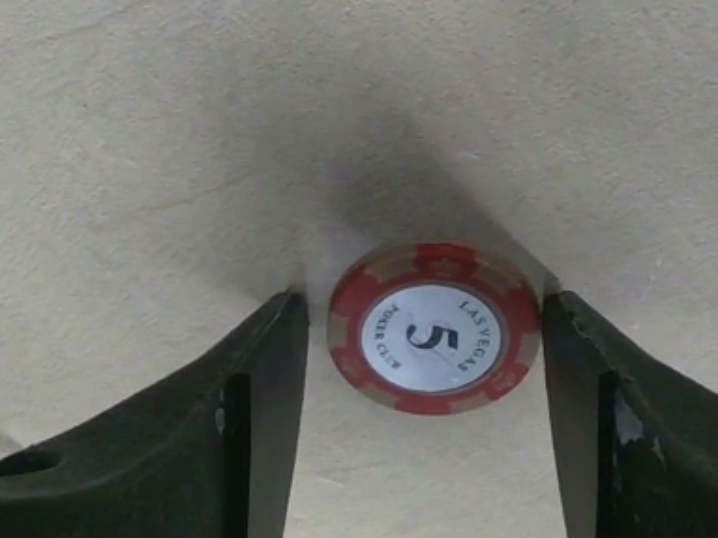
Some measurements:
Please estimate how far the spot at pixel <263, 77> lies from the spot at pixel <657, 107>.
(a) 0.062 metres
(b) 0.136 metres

a

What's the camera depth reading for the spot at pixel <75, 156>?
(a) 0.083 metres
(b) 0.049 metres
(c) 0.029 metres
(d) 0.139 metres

d

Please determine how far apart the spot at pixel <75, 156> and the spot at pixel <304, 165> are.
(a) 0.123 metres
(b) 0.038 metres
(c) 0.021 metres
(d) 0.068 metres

b

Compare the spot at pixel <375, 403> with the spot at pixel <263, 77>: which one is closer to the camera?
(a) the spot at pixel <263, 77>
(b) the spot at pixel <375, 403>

a

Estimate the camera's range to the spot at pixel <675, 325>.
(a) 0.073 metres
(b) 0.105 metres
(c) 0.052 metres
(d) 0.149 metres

d

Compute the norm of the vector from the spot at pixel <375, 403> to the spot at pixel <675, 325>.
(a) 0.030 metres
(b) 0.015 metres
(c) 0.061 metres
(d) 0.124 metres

c

